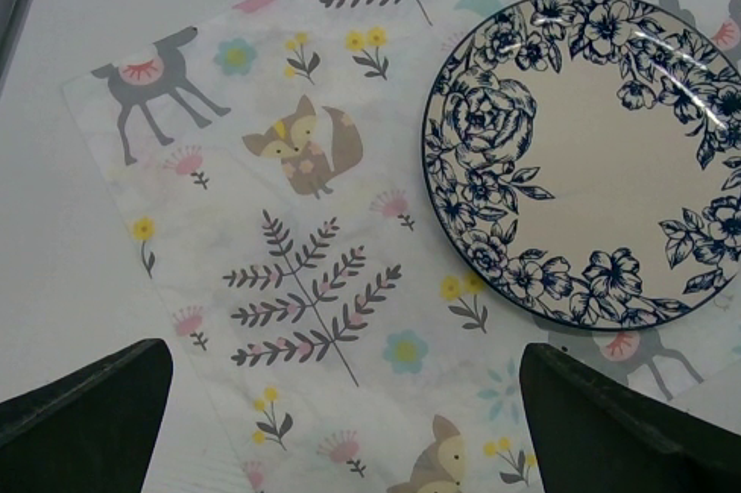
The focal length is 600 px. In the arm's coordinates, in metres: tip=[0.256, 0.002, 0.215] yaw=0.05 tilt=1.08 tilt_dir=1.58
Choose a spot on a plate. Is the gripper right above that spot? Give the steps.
Plate: pixel (597, 158)
Where the gripper would land: (333, 383)
Error right in the picture ≈ 0.163 m
Error up in the picture ≈ 0.139 m
Picture right, in the arm's axes = (cos(yaw), sin(yaw)) = (cos(0.05), sin(0.05)) = (0.999, 0.050)
Picture up, in the arm's axes = (-sin(yaw), cos(yaw)) = (-0.050, 0.999)
Move = error right × picture right + error up × picture up = 0.163 × (0.999, 0.050) + 0.139 × (-0.050, 0.999) = (0.156, 0.147) m
Goal = tip + move = (0.256, 0.002) + (0.156, 0.147) = (0.412, 0.149) m
Distance to move = √(0.156² + 0.147²) = 0.214 m
Lined up (within 0.02 m)? 0.214 ≥ 0.02, so no
